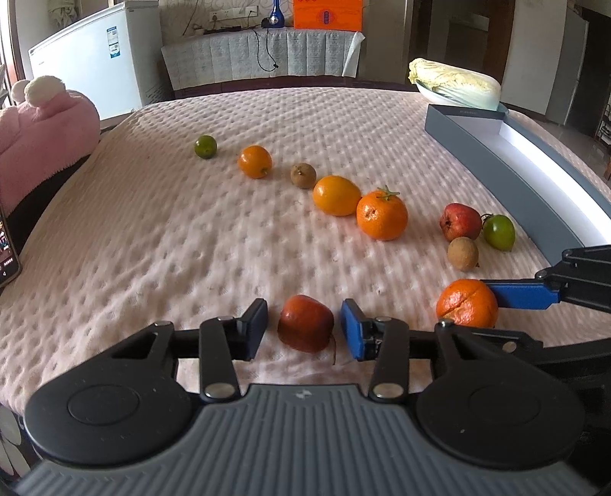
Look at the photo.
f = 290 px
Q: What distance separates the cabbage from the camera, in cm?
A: 41.4cm
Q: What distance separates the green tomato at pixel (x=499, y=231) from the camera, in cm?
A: 19.6cm
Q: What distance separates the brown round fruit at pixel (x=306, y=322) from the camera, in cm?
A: 13.7cm
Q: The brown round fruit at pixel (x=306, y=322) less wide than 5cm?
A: yes
